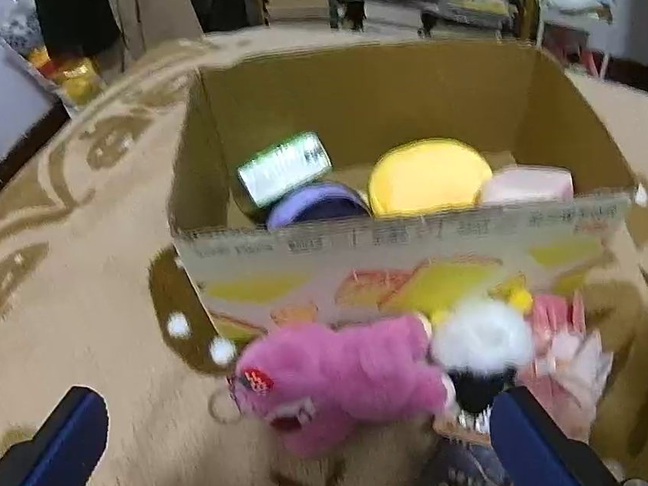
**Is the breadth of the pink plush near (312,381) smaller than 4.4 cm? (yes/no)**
no

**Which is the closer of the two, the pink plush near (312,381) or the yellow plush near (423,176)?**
the pink plush

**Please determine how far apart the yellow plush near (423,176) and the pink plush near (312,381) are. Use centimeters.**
15.5 cm

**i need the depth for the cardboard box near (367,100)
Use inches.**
12.7 in

